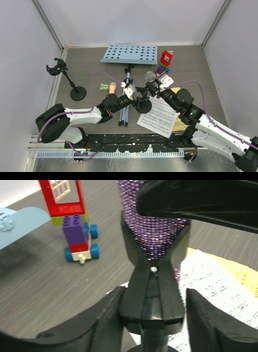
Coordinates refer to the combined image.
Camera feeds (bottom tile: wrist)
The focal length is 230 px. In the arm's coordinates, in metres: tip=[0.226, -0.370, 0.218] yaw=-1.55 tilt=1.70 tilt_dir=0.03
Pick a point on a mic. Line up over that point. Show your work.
Mic: pixel (154, 232)
Going straight down, the gripper lands at: (155, 292)
Error right in the image ≈ -0.002 m
Error up in the image ≈ 0.012 m
Image right, in the arm's axes = (cos(yaw), sin(yaw)) = (cos(-1.55), sin(-1.55)) = (0.021, -1.000)
Image up, in the arm's axes = (-sin(yaw), cos(yaw)) = (1.000, 0.021)
Move = error right * image right + error up * image up = -0.002 * (0.021, -1.000) + 0.012 * (1.000, 0.021) = (0.012, 0.002) m
New position = tip + move = (0.226, -0.370) + (0.012, 0.002) = (0.238, -0.368) m
Length of the move = sqrt(0.012^2 + 0.002^2) = 0.012 m
Lined up already (within 0.02 m)? 0.012 < 0.02, so yes
